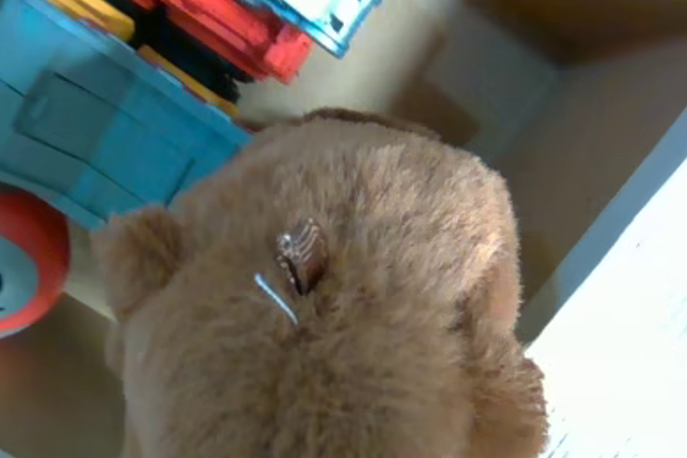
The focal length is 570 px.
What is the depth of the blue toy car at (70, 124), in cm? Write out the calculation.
True size ≈ 4.3 cm
Edges: (33, 192), (118, 41)
Apparent size = √((118 − 33)² + (192 − 41)²) = 173 px
Distance from the camera = focal length × true size / apparent size = 570 × 4.3 / 173 = 14.2 cm
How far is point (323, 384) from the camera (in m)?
0.07
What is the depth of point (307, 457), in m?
0.07
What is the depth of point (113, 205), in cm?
15.1
